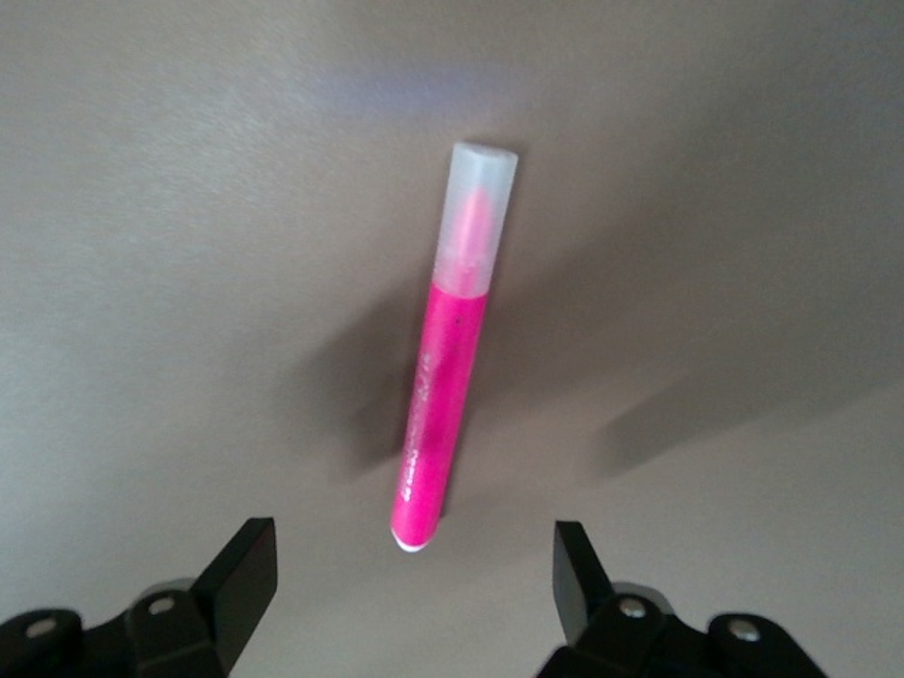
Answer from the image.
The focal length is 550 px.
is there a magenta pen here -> Yes
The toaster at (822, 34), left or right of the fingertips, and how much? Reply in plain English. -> I don't see any toaster in this image.
